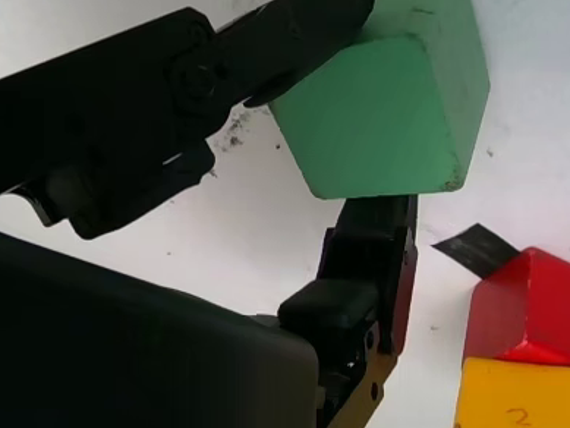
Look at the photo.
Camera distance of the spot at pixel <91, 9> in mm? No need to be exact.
226 mm
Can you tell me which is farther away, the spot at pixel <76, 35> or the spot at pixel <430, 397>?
the spot at pixel <430, 397>
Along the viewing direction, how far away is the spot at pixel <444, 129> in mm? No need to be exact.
132 mm
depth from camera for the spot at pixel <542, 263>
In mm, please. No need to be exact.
246 mm
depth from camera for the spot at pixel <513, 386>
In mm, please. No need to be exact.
224 mm
